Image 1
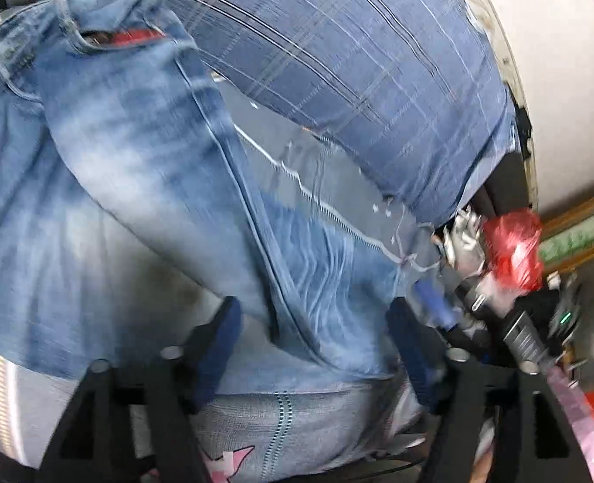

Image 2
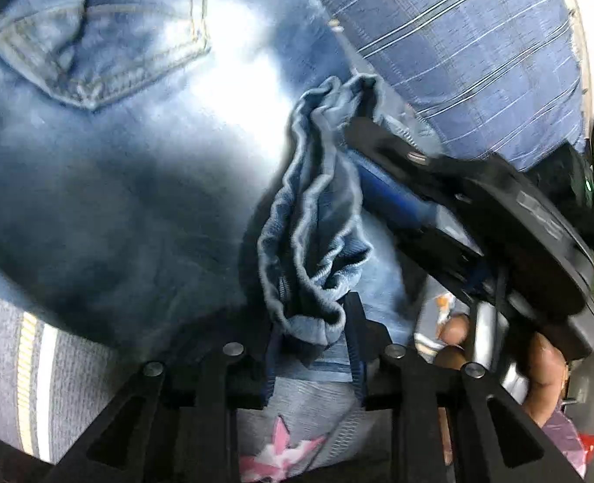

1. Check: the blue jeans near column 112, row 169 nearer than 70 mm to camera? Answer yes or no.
No.
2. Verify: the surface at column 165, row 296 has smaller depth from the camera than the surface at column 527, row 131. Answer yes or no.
Yes.
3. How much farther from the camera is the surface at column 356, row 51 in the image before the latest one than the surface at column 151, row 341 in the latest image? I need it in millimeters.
268
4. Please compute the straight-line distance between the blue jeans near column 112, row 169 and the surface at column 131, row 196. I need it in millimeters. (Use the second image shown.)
14
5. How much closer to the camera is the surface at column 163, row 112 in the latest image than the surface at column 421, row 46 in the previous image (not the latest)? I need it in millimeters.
262
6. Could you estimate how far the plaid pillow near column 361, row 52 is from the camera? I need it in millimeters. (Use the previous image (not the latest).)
367
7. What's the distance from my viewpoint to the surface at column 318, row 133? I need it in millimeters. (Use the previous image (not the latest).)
482
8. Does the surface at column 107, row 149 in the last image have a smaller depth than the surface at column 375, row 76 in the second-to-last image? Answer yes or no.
Yes.
